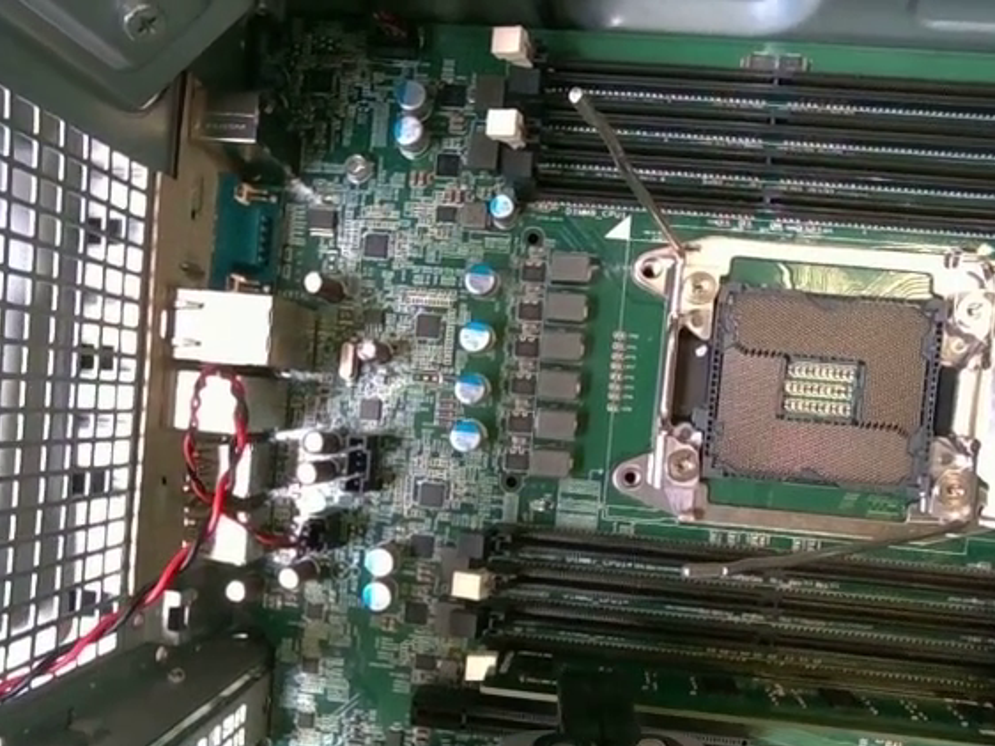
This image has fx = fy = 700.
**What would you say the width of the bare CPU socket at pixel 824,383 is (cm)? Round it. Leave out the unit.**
6

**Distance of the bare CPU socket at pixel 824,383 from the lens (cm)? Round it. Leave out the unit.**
18

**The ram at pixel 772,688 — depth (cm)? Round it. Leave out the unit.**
18

